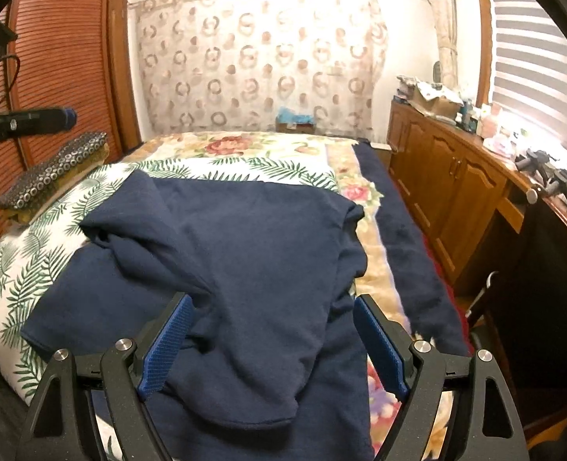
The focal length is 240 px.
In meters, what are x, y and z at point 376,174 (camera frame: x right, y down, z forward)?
(0.433, -0.259, 1.045)

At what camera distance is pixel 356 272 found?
0.210 metres

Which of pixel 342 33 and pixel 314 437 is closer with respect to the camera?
pixel 314 437

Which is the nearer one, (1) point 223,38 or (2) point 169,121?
(1) point 223,38

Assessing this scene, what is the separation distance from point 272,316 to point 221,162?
34.0 centimetres

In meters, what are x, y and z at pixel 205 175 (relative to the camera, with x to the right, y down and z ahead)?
(-0.133, -0.095, 0.393)

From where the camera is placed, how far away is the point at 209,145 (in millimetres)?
1308

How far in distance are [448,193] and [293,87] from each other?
1510mm

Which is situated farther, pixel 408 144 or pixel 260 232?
pixel 408 144

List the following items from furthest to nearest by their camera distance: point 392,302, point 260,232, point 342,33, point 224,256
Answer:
point 342,33 > point 392,302 > point 260,232 > point 224,256

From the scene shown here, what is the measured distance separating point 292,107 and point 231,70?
648mm

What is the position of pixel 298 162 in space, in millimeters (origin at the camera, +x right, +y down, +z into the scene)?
(28, -124, 428)

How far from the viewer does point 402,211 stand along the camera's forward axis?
31.55 inches

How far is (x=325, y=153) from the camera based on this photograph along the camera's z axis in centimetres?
121.7

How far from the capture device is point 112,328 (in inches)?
6.26

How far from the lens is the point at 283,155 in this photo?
1.183 metres

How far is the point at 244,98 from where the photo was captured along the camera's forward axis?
1912 millimetres

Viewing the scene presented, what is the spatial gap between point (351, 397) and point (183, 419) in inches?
4.48

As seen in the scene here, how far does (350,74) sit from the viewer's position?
1.706 metres

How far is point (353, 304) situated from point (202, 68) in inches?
90.21

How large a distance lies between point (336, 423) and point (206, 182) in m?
0.339

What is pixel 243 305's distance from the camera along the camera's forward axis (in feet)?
0.583

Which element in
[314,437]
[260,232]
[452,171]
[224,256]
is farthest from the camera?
[452,171]
